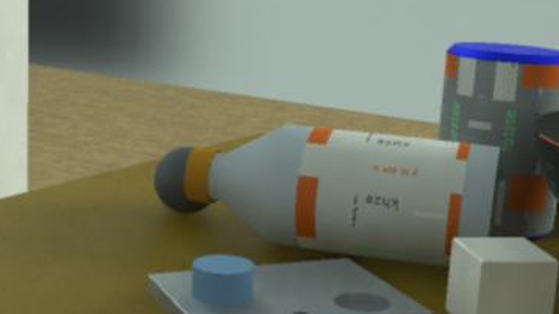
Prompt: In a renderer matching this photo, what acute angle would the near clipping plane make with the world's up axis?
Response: 12°

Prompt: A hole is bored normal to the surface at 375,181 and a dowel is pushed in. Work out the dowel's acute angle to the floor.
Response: 26°

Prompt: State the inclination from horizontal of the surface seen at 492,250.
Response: 0°

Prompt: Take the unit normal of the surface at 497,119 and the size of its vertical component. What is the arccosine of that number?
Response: 90°

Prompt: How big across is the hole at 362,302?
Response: 25 mm

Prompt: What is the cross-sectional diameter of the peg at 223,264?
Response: 27 mm

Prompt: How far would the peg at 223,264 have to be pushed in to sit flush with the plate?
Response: 14 mm

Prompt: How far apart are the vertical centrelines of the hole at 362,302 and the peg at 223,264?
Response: 62 mm

